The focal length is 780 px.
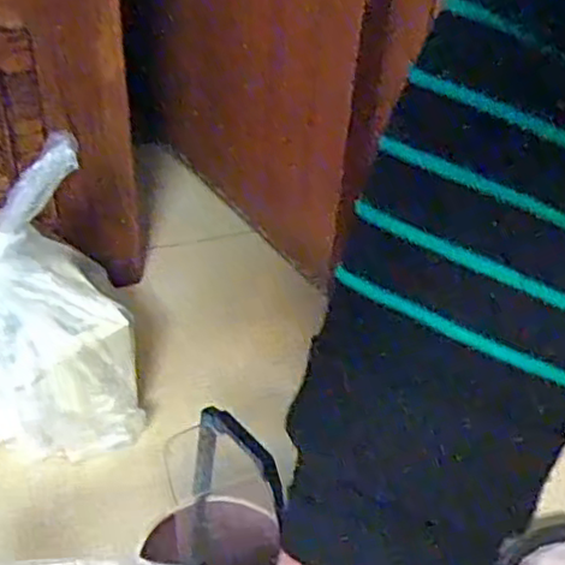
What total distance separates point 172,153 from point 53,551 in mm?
375

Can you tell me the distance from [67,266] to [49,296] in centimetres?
3.3

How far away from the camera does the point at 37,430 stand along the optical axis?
0.459 metres

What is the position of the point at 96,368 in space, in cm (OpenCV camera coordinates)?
(-11.0, 5.1, 45.5)

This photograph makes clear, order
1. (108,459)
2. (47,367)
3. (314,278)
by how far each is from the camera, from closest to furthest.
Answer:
1. (47,367)
2. (108,459)
3. (314,278)

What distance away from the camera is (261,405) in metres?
0.536

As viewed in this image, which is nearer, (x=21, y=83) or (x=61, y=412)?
(x=61, y=412)

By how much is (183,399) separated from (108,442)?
0.251 feet

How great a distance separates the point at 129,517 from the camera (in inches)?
19.43

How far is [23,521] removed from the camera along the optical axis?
0.473 metres

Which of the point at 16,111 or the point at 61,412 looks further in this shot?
the point at 16,111

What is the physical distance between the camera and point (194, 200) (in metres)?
0.726

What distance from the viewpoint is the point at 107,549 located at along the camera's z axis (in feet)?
1.590

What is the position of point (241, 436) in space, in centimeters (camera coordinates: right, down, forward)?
(-1.7, 6.5, 32.4)

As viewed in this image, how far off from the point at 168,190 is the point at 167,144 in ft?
0.146

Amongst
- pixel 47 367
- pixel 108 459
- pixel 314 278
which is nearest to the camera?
pixel 47 367

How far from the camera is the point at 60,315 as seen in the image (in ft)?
1.468

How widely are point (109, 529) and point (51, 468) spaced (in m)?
0.054

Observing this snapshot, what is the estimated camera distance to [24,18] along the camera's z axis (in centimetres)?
47.6

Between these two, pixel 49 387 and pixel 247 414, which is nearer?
pixel 49 387

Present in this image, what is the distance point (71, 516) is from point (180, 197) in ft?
1.089

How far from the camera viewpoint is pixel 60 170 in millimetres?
435

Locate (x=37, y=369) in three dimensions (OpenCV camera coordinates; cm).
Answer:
(-14.0, 5.0, 44.1)
